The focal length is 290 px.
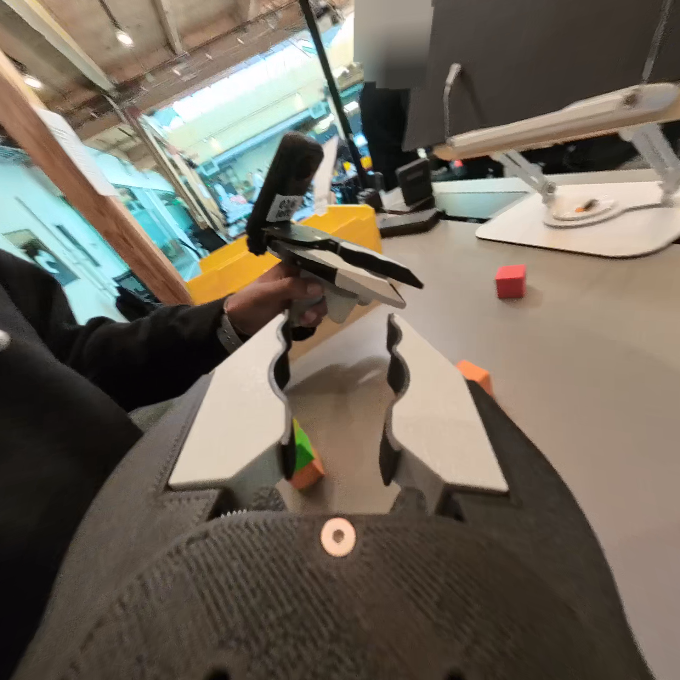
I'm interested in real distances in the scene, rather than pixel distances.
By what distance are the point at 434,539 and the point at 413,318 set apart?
322 mm

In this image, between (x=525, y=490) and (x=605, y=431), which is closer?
(x=525, y=490)

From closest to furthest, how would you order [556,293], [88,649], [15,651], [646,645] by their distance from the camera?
[88,649] < [646,645] < [15,651] < [556,293]

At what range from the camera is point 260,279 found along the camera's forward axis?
314 mm

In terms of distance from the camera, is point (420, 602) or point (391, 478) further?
point (391, 478)

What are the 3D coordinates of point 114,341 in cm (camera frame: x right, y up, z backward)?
(-26.5, -0.2, -33.6)

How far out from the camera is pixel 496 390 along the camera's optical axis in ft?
0.769

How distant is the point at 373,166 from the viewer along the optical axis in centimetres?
197.0

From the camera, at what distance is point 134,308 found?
2257 millimetres

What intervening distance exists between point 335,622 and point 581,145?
2076 millimetres

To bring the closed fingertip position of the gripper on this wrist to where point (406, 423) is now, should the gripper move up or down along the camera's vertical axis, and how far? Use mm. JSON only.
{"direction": "down", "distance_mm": 37}

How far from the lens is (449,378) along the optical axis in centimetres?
9.2

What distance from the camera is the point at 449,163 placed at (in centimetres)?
226.6

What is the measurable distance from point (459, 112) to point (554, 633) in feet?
1.575

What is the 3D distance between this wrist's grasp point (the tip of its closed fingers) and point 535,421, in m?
0.164

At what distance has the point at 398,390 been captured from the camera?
0.350ft

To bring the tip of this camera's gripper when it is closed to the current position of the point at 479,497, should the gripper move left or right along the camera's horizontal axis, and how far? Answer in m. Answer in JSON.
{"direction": "right", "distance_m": 0.029}

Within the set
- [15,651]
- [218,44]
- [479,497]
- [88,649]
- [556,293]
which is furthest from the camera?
[218,44]

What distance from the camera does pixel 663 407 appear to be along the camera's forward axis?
0.582 feet

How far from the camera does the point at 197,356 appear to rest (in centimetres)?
33.3

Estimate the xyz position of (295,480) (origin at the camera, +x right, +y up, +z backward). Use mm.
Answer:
(-35, -112, -228)

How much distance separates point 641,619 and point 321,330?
372 mm

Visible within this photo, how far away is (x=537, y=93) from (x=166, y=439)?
40.9 centimetres

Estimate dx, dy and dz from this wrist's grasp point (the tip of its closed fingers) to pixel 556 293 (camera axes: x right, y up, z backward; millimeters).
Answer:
(220, 33, -137)

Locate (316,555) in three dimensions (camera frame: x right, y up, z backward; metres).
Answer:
(-0.004, -0.036, -0.048)

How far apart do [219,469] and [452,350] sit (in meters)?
0.266

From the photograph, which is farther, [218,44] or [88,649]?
[218,44]
